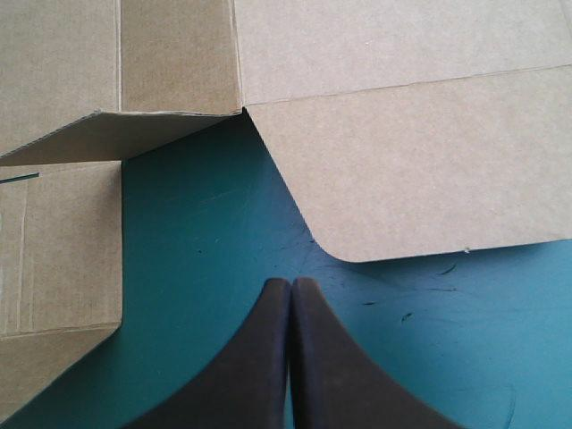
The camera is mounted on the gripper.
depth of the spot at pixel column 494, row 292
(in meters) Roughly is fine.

0.22 meters

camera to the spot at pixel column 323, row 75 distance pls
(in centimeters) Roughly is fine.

25 centimeters

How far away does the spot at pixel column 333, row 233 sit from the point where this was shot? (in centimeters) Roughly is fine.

19 centimeters

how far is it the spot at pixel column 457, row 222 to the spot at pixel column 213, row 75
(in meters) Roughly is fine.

0.16 meters

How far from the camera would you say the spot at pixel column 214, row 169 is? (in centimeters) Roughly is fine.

27 centimeters

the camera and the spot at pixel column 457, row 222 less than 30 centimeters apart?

Yes

